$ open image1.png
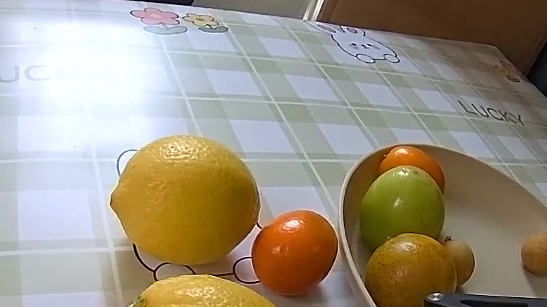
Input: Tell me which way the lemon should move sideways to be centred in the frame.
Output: Right.
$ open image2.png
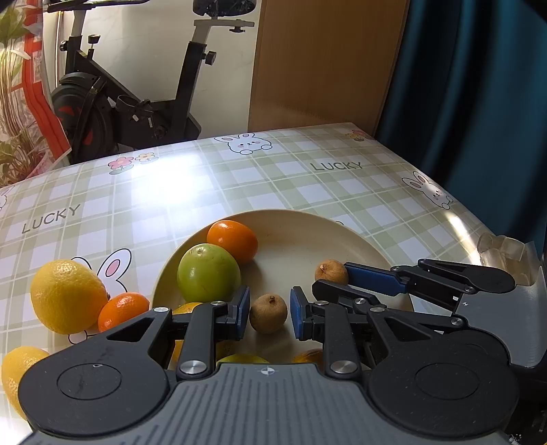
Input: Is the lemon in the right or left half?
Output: Left.
